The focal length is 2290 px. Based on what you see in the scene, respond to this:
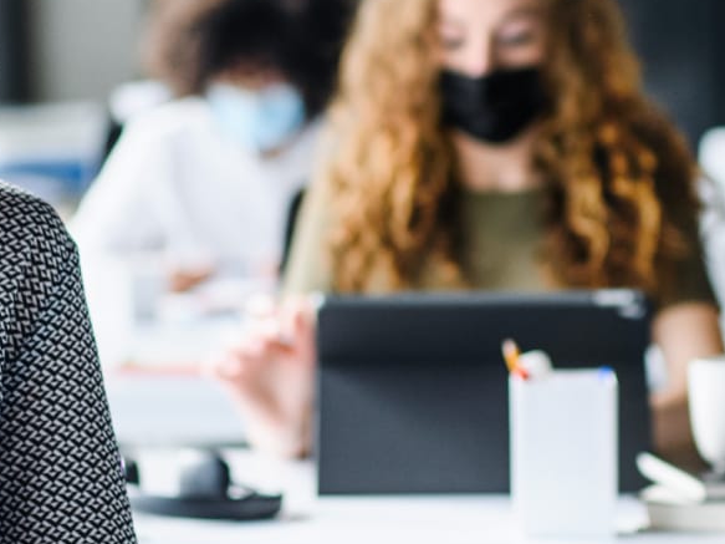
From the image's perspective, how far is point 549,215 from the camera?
2707 mm

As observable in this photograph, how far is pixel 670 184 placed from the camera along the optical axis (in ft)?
8.86

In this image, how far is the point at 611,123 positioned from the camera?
268cm

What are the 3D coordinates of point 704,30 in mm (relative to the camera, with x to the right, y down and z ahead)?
(1139, -803, 7596)

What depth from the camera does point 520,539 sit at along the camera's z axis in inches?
76.7

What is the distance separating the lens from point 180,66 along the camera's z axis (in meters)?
4.43

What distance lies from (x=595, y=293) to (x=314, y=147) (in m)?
2.25

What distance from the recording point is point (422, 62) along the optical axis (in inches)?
106

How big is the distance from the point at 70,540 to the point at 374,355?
2.13 ft

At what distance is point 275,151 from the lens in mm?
4390

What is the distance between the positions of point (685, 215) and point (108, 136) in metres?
2.48

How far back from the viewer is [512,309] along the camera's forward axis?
6.86 feet

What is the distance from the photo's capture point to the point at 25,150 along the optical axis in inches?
228

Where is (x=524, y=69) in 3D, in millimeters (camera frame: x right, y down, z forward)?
(189, -237, 2677)

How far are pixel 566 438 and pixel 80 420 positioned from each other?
54 cm

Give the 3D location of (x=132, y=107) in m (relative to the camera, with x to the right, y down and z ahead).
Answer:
(-0.52, -0.37, 5.17)
